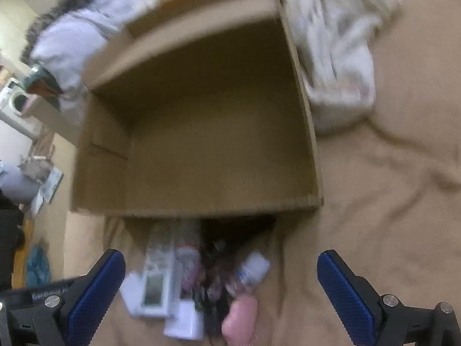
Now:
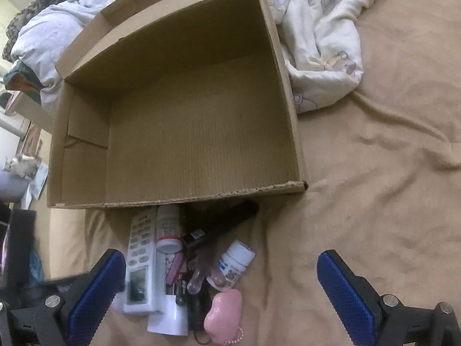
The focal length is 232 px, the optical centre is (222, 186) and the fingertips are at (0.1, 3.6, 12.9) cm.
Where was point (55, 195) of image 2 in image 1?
[77, 201]
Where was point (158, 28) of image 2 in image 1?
[183, 46]
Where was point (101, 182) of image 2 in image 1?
[122, 191]
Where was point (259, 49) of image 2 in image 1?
[282, 73]
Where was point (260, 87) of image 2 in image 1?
[282, 109]
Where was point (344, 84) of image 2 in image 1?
[358, 107]
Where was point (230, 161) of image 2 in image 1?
[250, 177]
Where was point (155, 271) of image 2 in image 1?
[172, 277]
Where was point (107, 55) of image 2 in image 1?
[132, 69]
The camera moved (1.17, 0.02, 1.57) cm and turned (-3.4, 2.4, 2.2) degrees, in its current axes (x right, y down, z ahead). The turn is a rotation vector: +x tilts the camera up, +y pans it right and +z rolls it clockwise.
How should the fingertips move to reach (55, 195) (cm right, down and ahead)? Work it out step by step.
Same point in image 1: (77, 201)
Lens distortion: too large to triangulate
Estimated depth ≈ 23.8 cm
Right of the camera ≈ -21.2 cm
Down from the camera ≈ 1.1 cm
From the fingertips = (right, down, depth) - fingertips = (-21.2, 1.1, 23.8) - (0.1, 3.6, 12.9) = (-21.3, -2.5, 10.9) cm
Would the fingertips close on that exact spot? no
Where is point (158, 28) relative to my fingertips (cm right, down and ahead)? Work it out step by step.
Same point in image 1: (183, 46)
Lens distortion: too large to triangulate
Estimated depth ≈ 19.8 cm
Right of the camera ≈ -6.9 cm
Down from the camera ≈ -16.8 cm
From the fingertips = (right, down, depth) - fingertips = (-6.9, -16.8, 19.8) - (0.1, 3.6, 12.9) = (-7.0, -20.4, 6.9) cm
Would the fingertips close on that exact spot? no
